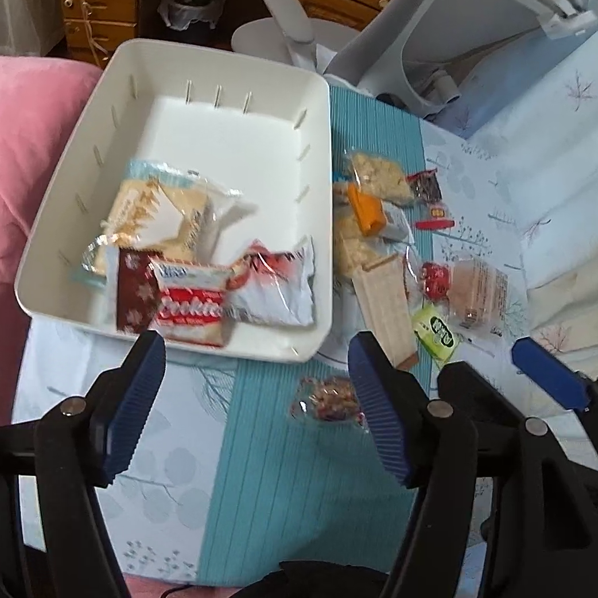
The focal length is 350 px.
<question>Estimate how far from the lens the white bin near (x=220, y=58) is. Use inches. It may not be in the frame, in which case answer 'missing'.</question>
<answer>14.4 in.</answer>
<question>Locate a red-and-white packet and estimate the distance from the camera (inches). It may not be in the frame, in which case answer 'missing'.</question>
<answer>(x=271, y=290), 11.2 in</answer>
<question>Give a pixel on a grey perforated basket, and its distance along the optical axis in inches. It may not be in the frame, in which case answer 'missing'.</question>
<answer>missing</answer>
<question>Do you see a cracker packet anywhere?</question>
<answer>Yes.</answer>
